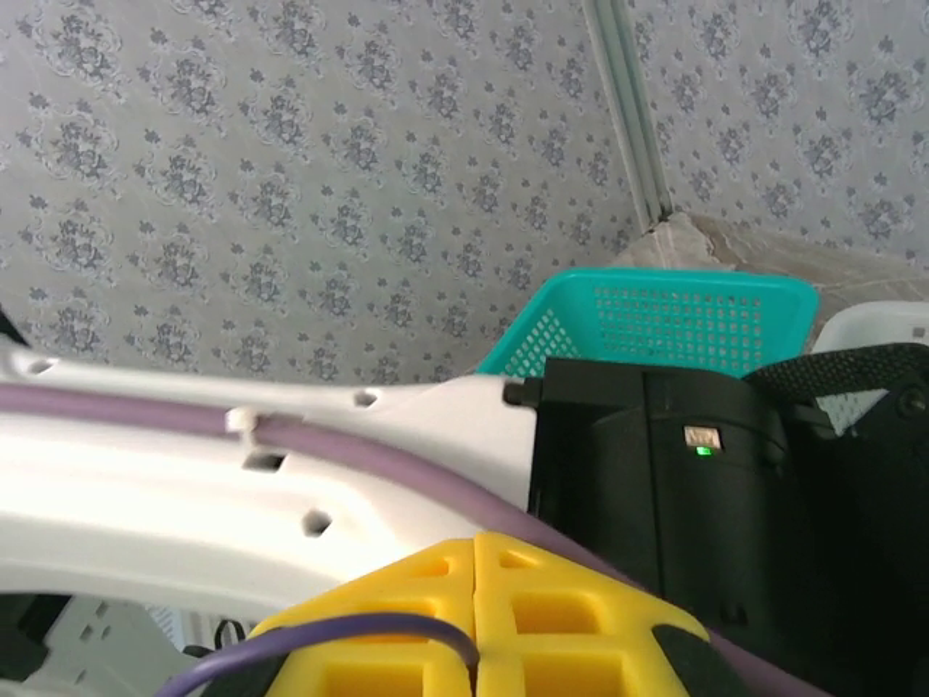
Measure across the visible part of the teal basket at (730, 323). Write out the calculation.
True size ~ 26.4 cm
Opposite edges: (514, 323), (813, 321)
Size in pixels = sqrt((813 - 514)**2 + (323 - 321)**2) = 299 px
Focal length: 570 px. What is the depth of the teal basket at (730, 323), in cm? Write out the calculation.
Distance from the camera = focal length * true size / size in pixels = 570 * 26.4 / 299 = 50.3 cm
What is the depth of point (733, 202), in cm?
73.8
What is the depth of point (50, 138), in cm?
49.6
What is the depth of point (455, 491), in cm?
10.7
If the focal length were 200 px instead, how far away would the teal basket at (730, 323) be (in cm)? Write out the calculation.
Distance from the camera = focal length * true size / size in pixels = 200 * 26.4 / 299 = 17.7 cm
